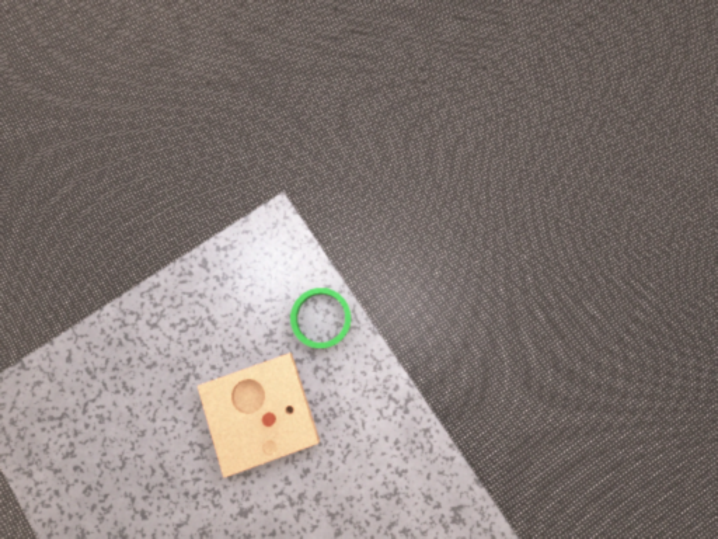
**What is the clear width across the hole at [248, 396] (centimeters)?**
5

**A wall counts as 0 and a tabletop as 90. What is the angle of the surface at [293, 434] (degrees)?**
90

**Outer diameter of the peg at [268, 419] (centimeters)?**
2

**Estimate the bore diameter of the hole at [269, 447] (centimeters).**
2

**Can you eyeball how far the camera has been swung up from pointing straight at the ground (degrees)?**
10

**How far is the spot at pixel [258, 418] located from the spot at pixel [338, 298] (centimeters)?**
21

